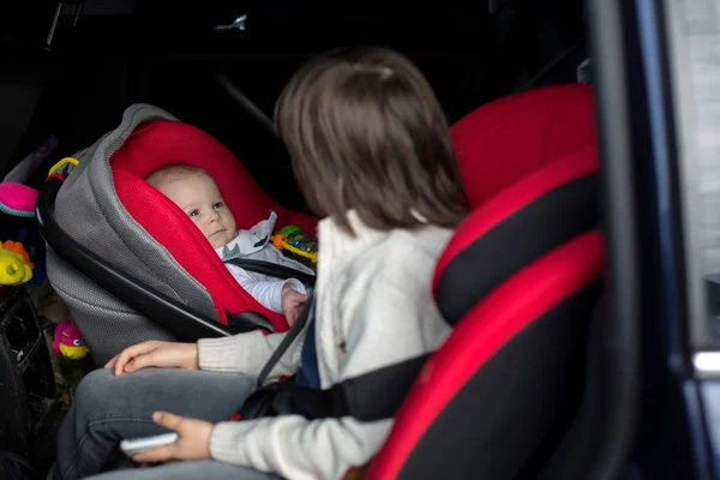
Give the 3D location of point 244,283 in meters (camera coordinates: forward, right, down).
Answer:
(1.90, -0.28, 0.11)

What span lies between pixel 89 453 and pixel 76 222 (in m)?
0.50

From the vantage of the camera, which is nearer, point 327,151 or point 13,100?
point 327,151

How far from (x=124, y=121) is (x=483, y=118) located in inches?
34.2

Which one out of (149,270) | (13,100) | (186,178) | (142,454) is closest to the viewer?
(142,454)

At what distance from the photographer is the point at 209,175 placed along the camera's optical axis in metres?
2.04

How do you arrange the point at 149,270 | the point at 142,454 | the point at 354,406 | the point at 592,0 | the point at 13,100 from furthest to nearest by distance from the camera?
the point at 13,100
the point at 149,270
the point at 142,454
the point at 354,406
the point at 592,0

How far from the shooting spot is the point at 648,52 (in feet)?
2.56

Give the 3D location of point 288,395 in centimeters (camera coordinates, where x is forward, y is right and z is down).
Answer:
(136, -12, 27)

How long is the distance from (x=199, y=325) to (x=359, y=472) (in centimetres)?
64

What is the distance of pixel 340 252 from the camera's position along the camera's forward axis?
3.59 ft

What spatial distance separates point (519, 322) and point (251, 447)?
441mm

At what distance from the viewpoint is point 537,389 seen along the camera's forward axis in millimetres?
955

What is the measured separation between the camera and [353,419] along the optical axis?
39.6 inches

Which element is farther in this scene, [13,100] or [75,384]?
[13,100]

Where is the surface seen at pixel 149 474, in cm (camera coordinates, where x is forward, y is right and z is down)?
(110, -29, 33)

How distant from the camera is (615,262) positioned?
0.80m

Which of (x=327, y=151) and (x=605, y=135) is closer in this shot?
(x=605, y=135)

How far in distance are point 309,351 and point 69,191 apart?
0.67m

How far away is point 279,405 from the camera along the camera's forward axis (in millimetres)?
1344

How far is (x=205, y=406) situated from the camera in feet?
4.39

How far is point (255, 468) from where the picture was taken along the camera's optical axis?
111cm

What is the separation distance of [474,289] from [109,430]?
0.73 metres
